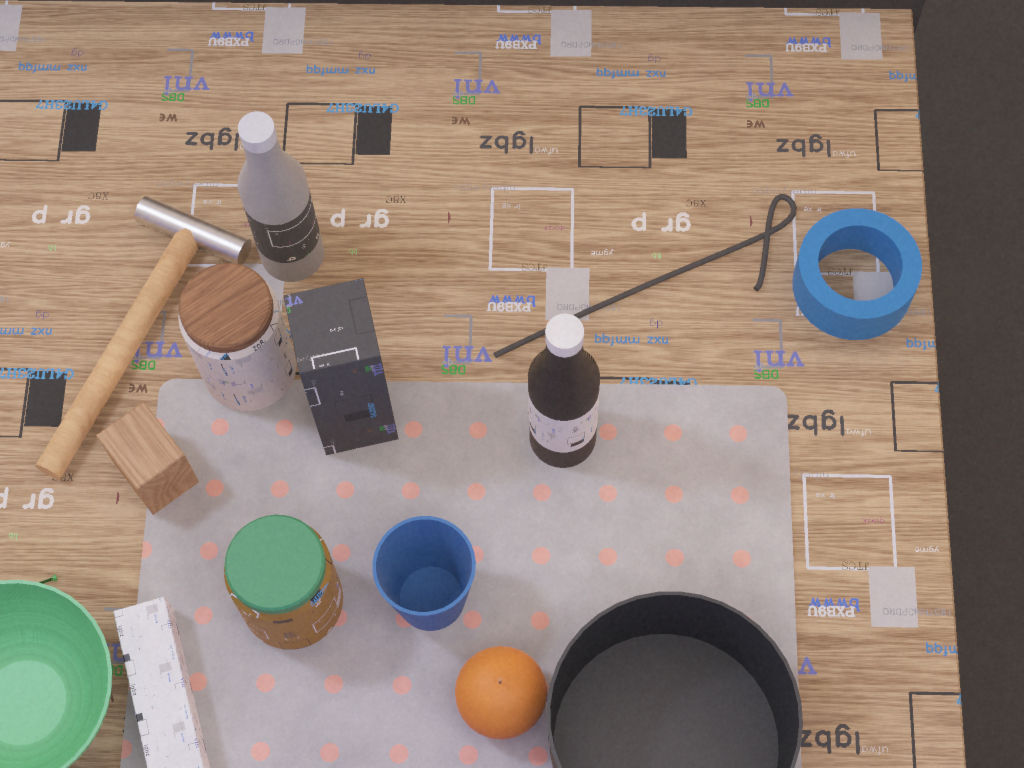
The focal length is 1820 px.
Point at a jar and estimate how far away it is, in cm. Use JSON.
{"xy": [237, 336], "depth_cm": 151.9}
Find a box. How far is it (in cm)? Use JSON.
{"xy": [341, 366], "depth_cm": 146.0}
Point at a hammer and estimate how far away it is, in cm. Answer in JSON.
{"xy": [139, 319], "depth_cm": 166.0}
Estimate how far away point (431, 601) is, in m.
1.572
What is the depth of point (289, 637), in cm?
151.9
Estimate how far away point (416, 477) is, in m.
1.620
